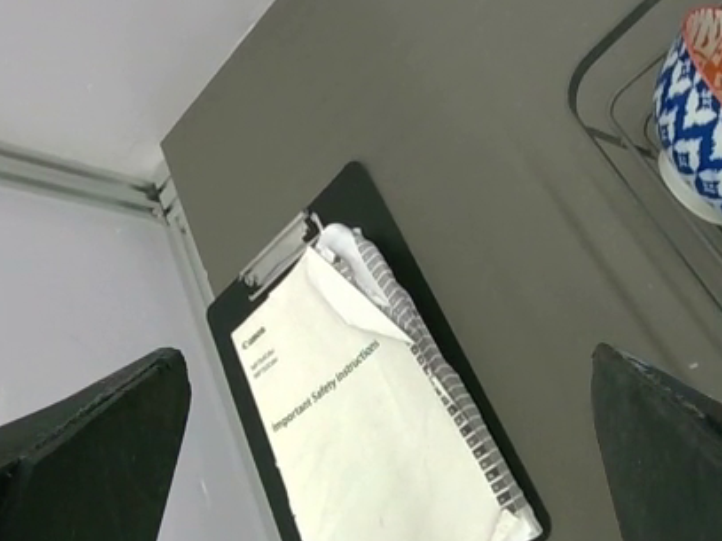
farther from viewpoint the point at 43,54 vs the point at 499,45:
The point at 43,54.
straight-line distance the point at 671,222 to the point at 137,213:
560 millimetres.
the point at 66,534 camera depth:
97 millimetres.
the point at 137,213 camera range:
760 millimetres.
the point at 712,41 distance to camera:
321 millimetres.
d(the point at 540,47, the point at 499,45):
33 millimetres.
